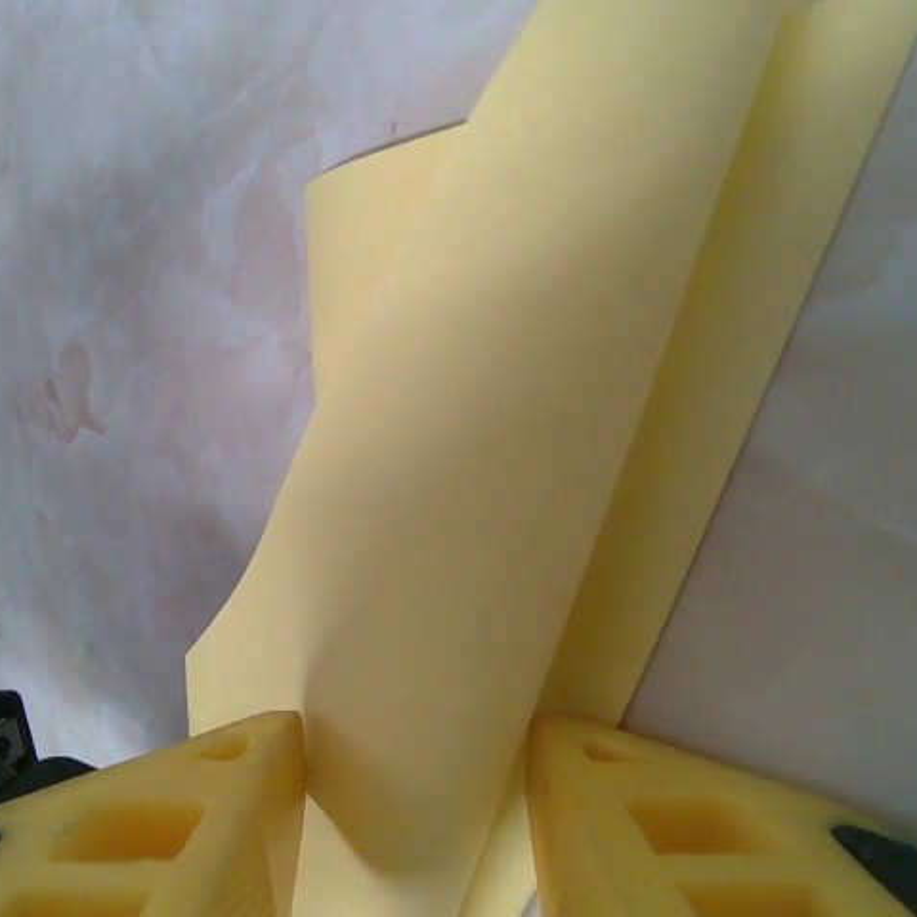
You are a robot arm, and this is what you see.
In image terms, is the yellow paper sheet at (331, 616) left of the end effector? Yes.
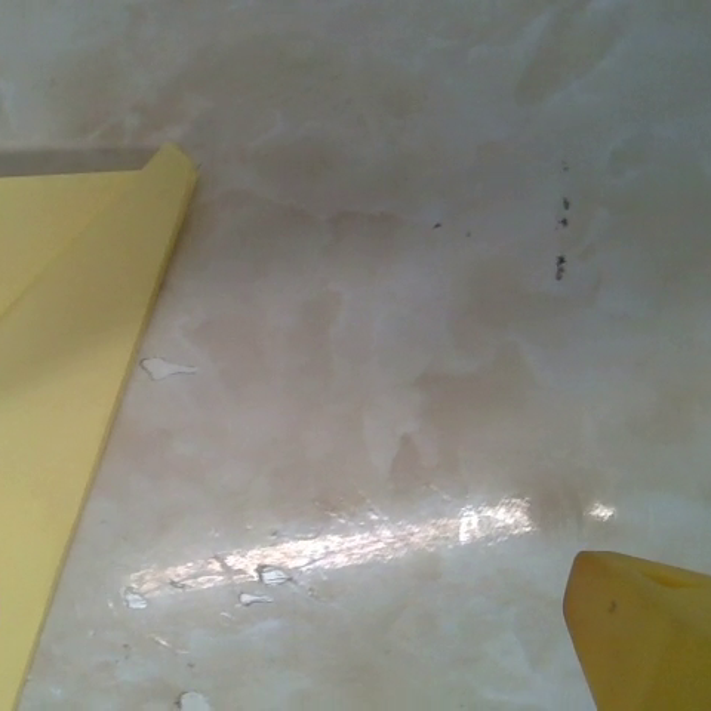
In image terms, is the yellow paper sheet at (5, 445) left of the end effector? Yes.
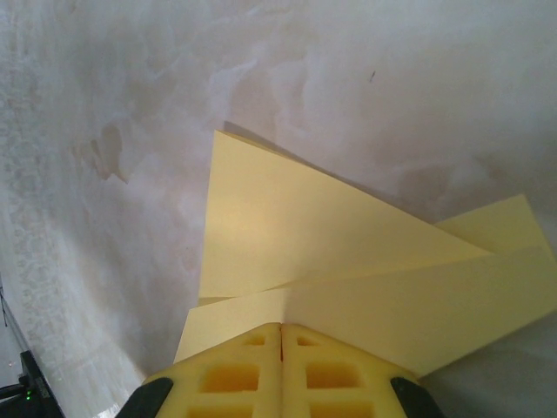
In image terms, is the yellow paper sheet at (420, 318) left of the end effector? No.
